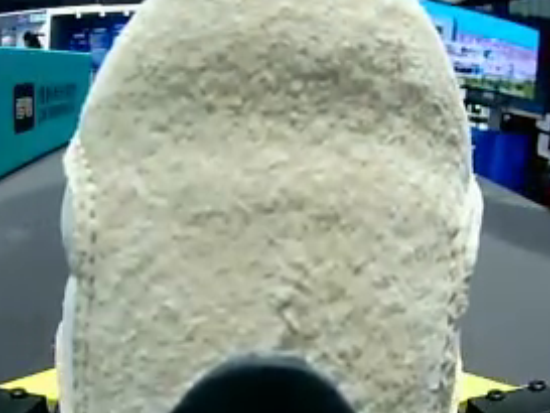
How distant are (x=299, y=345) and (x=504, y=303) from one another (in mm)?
202

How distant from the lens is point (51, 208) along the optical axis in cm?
31.1

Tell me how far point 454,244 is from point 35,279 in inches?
8.38

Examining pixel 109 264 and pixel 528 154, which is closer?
pixel 109 264

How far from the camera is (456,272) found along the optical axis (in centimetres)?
6.1

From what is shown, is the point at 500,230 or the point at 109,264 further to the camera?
the point at 500,230

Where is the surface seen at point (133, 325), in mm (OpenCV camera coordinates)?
(-19, 16, 54)

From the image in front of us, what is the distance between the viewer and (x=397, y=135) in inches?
2.40

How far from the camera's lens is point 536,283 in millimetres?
235

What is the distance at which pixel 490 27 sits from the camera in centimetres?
232.5

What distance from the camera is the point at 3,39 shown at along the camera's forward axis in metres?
4.413

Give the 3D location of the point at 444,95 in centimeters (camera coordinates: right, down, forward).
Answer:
(2.7, -1.8, 6.3)

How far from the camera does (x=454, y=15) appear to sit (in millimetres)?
2286

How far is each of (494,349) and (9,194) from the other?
390 millimetres

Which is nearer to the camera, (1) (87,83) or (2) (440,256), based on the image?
(2) (440,256)

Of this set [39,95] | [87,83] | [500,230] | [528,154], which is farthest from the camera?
[528,154]

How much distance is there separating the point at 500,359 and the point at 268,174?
0.524 feet

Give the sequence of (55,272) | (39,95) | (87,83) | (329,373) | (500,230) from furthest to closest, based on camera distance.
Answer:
(87,83) → (39,95) → (500,230) → (55,272) → (329,373)

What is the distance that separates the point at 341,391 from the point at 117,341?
31mm

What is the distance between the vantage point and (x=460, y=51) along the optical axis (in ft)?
7.789

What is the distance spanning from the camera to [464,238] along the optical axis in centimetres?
6.3

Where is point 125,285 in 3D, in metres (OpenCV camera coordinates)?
(-0.020, 0.011, 0.055)
